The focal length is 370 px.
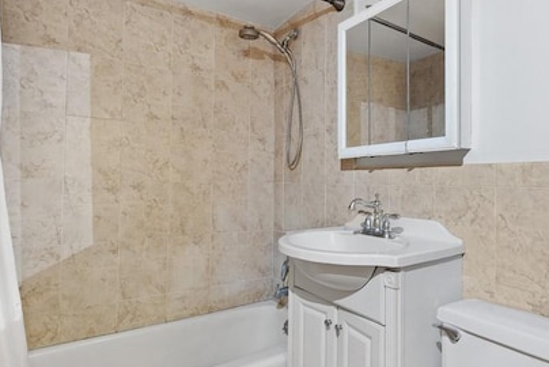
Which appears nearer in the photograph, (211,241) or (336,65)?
(336,65)

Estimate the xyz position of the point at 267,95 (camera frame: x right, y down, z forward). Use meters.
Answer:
(-0.03, -0.56, 2.43)

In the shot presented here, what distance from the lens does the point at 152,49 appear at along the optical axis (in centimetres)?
212

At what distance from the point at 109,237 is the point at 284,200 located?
0.94 m

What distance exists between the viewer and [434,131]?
1262 millimetres

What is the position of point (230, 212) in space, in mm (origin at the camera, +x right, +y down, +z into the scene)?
(-243, 175, 2330)

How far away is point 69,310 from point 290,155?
1.34 meters

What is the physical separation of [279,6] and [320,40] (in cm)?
35

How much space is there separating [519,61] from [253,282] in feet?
6.25

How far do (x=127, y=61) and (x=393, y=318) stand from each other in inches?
70.5

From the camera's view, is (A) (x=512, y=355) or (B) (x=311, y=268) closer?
(A) (x=512, y=355)

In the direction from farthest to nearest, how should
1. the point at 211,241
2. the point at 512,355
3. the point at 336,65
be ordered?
the point at 211,241
the point at 336,65
the point at 512,355

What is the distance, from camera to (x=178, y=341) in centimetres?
211

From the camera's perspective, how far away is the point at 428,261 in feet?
3.68

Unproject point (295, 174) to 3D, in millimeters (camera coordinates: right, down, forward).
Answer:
(142, -53, 2228)

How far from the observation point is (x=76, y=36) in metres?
1.97

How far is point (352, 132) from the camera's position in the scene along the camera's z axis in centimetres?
166

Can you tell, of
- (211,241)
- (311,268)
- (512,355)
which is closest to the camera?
(512,355)

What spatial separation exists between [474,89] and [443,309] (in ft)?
2.43

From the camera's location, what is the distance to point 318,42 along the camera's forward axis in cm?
202

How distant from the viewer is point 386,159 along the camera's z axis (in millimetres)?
1559

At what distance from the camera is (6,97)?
1.85 metres
